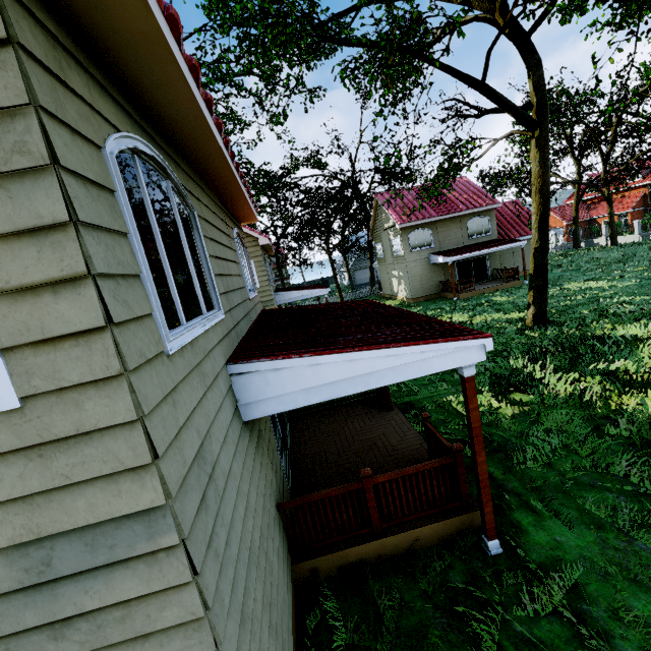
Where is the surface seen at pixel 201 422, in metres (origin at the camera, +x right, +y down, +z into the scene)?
(-0.95, 0.75, 2.50)

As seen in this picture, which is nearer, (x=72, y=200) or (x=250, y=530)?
(x=72, y=200)

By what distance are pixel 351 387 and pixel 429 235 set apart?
81.6 ft

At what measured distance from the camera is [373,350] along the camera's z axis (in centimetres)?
388

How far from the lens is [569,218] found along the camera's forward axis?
48312 millimetres

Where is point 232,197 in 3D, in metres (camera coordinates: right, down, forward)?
(-1.81, -2.48, 6.32)

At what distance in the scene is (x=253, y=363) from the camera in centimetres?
373

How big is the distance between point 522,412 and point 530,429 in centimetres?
69

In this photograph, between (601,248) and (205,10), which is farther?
(601,248)

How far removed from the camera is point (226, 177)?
16.7ft

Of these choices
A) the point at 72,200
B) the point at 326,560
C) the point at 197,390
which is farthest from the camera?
the point at 326,560

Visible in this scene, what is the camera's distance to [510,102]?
12.7m

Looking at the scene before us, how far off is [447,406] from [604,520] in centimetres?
423

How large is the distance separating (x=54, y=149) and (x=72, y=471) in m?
1.56

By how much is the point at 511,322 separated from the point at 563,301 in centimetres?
392

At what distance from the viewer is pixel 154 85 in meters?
2.57

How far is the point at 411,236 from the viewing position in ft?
85.1

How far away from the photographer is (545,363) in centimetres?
1032

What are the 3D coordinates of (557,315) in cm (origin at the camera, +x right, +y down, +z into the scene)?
(1045, -43, 1464)

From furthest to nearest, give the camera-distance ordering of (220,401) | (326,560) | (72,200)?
(326,560) → (220,401) → (72,200)

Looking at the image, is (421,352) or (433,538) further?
(433,538)

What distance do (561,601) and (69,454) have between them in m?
5.38

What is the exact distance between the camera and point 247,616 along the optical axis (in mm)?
2508
